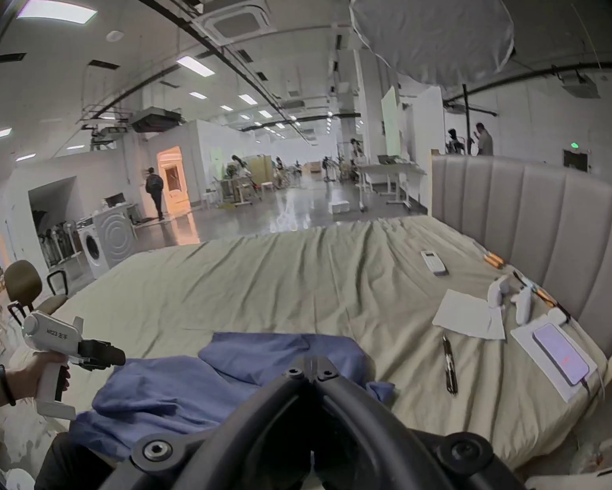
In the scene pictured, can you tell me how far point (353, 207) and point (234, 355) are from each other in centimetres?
356.3

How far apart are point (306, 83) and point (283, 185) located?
397.8 cm

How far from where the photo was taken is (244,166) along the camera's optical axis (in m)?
6.544

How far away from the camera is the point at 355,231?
1026mm

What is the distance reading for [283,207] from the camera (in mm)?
4580

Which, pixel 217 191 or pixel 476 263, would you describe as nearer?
pixel 476 263

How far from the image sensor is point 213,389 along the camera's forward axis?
0.324 meters

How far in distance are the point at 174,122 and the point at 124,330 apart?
26.248 ft

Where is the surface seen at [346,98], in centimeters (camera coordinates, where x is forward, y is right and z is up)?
(668.2, 133.8, 512.7)

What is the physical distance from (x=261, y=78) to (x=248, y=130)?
2218 millimetres

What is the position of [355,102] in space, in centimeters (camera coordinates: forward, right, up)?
(676.4, 169.3, 501.1)

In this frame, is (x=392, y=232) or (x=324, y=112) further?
(x=324, y=112)

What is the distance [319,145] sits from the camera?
7.492 metres

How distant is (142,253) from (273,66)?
8.240m

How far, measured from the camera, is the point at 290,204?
4.752 meters

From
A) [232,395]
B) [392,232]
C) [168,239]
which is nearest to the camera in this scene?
[232,395]

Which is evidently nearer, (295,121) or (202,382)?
(202,382)

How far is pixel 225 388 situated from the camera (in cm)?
32.5

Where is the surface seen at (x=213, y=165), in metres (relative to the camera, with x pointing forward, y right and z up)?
(7.059, -3.200, 2.786)

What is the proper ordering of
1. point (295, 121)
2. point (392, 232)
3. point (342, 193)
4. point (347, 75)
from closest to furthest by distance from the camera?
1. point (392, 232)
2. point (342, 193)
3. point (347, 75)
4. point (295, 121)

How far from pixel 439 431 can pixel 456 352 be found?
166 mm

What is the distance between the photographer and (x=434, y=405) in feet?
0.793

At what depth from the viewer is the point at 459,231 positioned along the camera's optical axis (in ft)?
2.756
